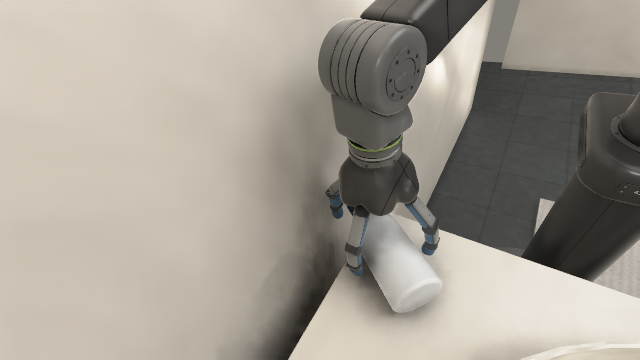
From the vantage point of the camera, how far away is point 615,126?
538 mm

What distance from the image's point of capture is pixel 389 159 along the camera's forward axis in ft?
0.965

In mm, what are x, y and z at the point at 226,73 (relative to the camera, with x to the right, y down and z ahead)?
(-87, -99, 258)

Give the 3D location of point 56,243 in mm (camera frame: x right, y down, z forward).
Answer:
(-176, 42, 186)

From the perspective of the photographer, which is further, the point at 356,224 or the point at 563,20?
the point at 563,20

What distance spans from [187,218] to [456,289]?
1.139 ft

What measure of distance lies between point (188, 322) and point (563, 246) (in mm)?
874

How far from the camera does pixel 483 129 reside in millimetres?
1867

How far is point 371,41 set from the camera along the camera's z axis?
0.212 metres

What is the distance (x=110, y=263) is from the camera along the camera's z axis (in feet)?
0.716

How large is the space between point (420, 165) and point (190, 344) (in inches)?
38.59

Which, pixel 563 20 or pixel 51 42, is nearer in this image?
pixel 51 42

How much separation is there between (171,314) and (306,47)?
332 millimetres

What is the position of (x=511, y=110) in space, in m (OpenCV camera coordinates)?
(1.343, -0.488, 1.955)

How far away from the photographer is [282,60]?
0.313 metres

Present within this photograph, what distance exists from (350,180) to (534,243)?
31.57 inches

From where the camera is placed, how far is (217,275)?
321 millimetres

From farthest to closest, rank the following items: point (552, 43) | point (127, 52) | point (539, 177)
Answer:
point (552, 43), point (539, 177), point (127, 52)

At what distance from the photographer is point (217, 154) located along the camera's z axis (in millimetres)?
274

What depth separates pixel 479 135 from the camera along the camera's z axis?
183.3cm

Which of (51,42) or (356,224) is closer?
(51,42)

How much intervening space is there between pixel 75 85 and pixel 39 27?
32mm

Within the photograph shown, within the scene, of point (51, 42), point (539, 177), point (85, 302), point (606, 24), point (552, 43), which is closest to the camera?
point (51, 42)
